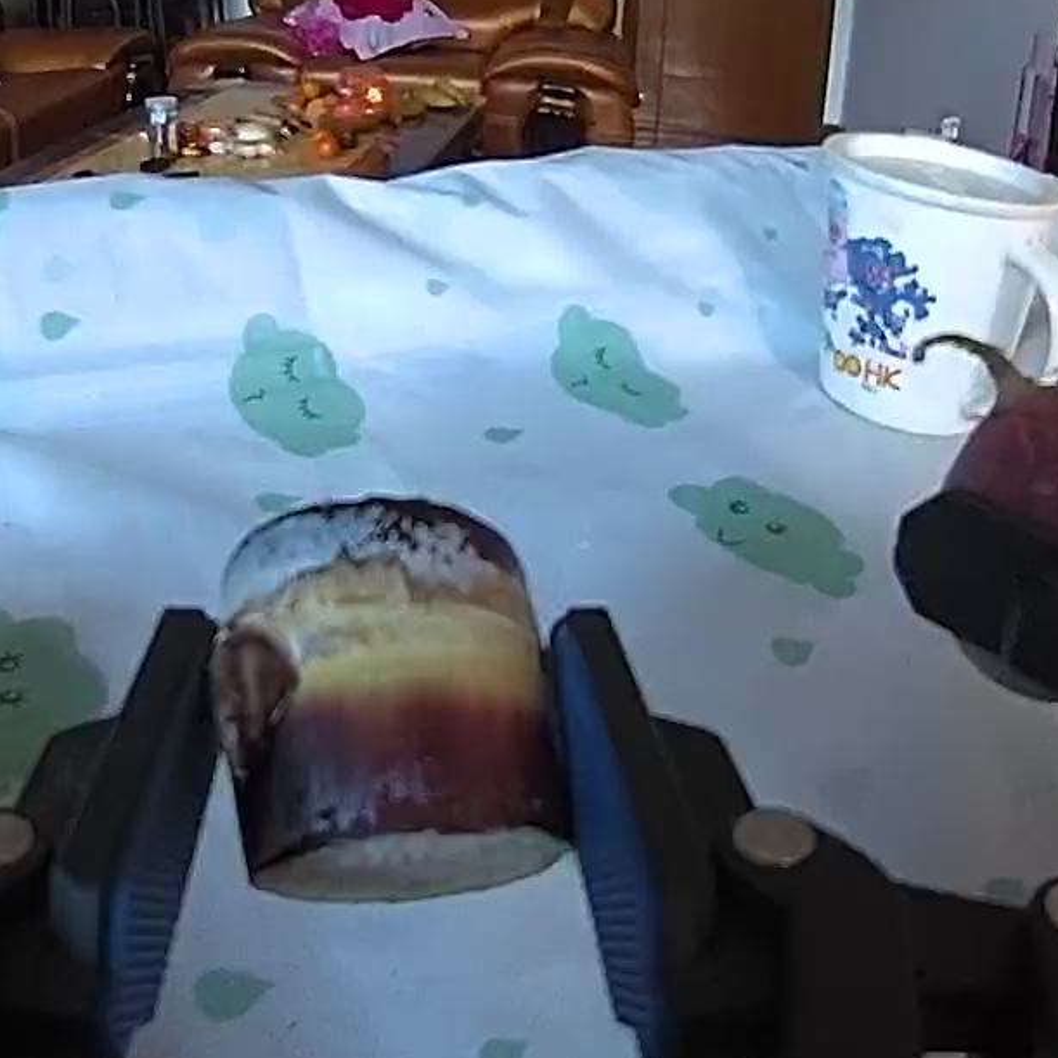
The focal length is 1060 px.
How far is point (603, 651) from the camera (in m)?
0.106
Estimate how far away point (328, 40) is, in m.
3.332
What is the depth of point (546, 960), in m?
0.173
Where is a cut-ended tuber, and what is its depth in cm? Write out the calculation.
Pixel: (380, 690)
Endpoints: (220, 726), (543, 673)
Size in pixels = √((543 - 220)² + (726 - 673)²) = 327 px
True size ≈ 3.3 cm
Distance from the camera = focal length · true size / size in pixels = 1060 · 3.3 / 327 = 10.7 cm
